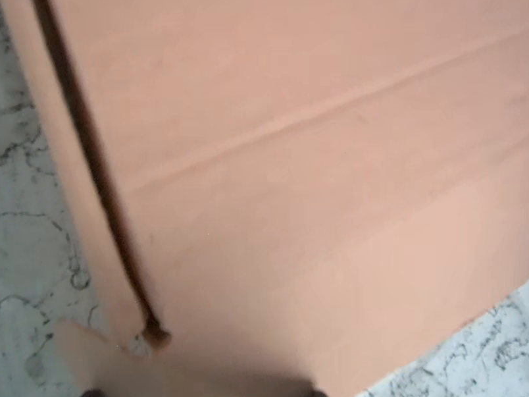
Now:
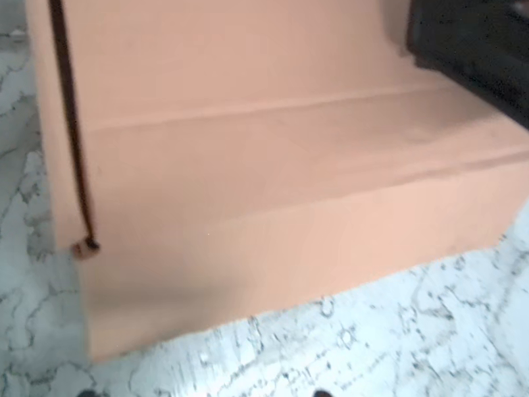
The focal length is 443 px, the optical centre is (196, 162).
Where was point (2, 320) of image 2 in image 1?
out of view
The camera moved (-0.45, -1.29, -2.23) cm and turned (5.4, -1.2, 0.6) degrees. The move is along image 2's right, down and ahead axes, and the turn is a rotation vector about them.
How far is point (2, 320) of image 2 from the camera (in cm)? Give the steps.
Match in image 1: out of view, so can't triangulate
Estimated depth ~ 12.1 cm
